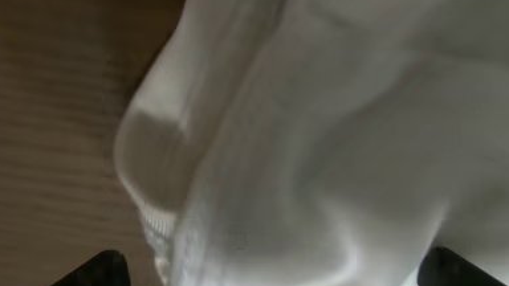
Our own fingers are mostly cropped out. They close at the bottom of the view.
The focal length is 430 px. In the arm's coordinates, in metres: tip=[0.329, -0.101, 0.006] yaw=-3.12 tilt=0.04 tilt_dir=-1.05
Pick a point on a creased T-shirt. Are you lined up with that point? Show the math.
Creased T-shirt: at (418, 92)
Where the gripper would land: (269, 270)
Offset right in the image ≈ 0.031 m
Offset up in the image ≈ 0.038 m
Image right, in the arm's axes = (cos(yaw), sin(yaw)) = (cos(-3.12), sin(-3.12)) = (-1.000, -0.022)
Image up, in the arm's axes = (-sin(yaw), cos(yaw)) = (0.022, -1.000)
Move = offset right × image right + offset up × image up = 0.031 × (-1.000, -0.022) + 0.038 × (0.022, -1.000) = (-0.030, -0.039) m
Goal = tip + move = (0.329, -0.101) + (-0.030, -0.039) = (0.299, -0.140) m
Distance to move = √((-0.030)² + (-0.039)²) = 0.049 m
Lined up (within 0.02 m)? 0.049 ≥ 0.02, so no
